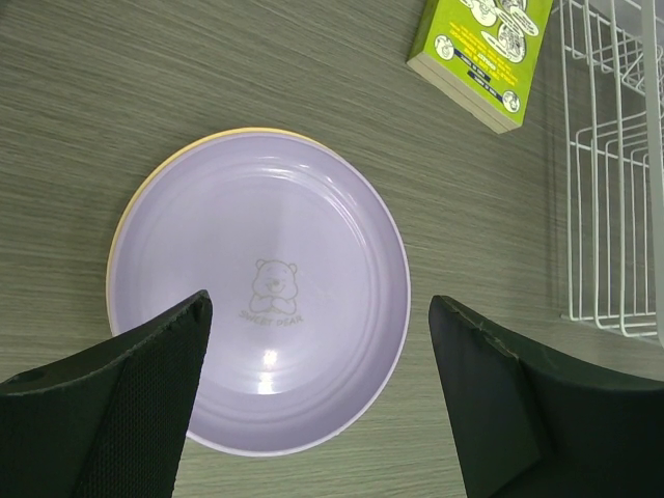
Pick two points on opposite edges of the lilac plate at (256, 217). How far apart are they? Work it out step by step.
Real size ≈ 19.8 cm
Opposite edges: (168, 160), (358, 417)
Size in pixels = √((358 − 168)² + (417 − 160)²) = 320 px
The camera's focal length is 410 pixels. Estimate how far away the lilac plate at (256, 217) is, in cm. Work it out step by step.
Depth = focal length × real size ÷ size in pixels = 410 × 19.8 ÷ 320 = 25.4 cm
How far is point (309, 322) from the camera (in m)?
0.29
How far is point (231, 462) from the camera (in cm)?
27.4
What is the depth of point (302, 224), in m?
0.29
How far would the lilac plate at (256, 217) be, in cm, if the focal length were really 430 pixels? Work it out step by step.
Depth = focal length × real size ÷ size in pixels = 430 × 19.8 ÷ 320 = 26.6 cm
